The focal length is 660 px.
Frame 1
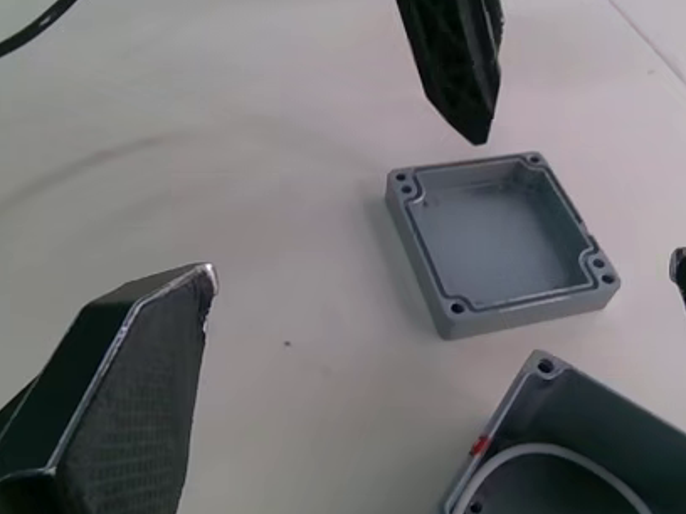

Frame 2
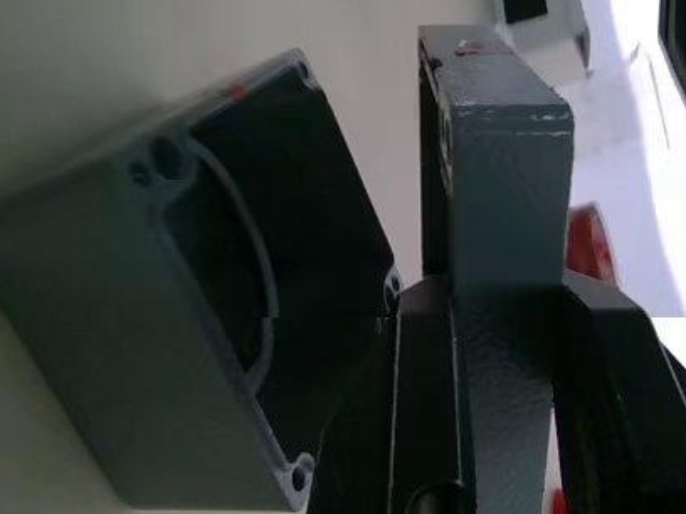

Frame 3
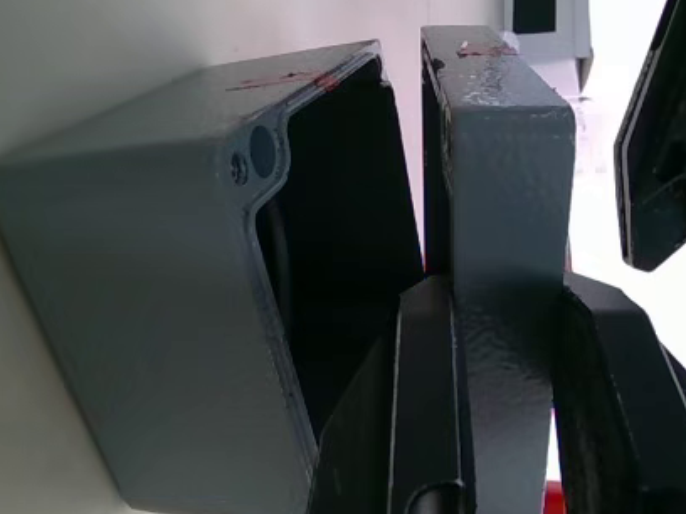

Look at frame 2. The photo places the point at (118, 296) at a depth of 11.4 cm.
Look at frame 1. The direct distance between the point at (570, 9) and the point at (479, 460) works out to 30.6 cm.
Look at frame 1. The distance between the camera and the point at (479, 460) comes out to 19.4 cm.
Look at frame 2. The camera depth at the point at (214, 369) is 11.5 cm.
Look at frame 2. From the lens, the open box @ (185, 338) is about 11.4 cm away.
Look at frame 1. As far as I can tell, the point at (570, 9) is 39.3 cm from the camera.
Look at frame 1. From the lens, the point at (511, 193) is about 28.3 cm away.
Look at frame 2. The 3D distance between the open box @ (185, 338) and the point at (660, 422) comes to 7.7 cm.
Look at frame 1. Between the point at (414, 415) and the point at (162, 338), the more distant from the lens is the point at (414, 415).
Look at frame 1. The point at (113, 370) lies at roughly 7.1 cm from the camera.
